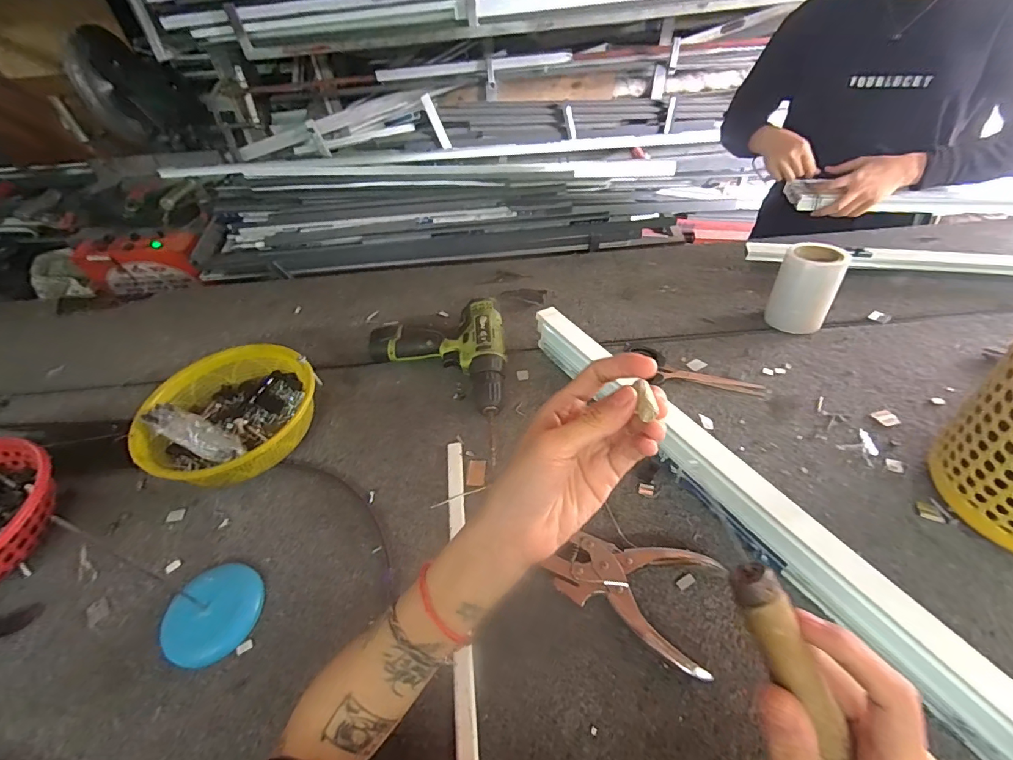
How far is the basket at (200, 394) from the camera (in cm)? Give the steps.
Edges: (134, 464), (315, 373)
Physical span ≈ 24.3 cm
Apparent span = sqrt((315 - 134)^2 + (464 - 373)^2) = 203 px
Focal length ≈ 440 px
Distance = focal length * physical span / apparent span = 440 * 24.3 / 203 = 52.7 cm
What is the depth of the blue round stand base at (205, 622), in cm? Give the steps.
Edges: (166, 660), (256, 570)
Physical span ≈ 11.6 cm
Apparent span = sqrt((256 - 166)^2 + (660 - 570)^2) = 127 px
Distance = focal length * physical span / apparent span = 440 * 11.6 / 127 = 40.2 cm
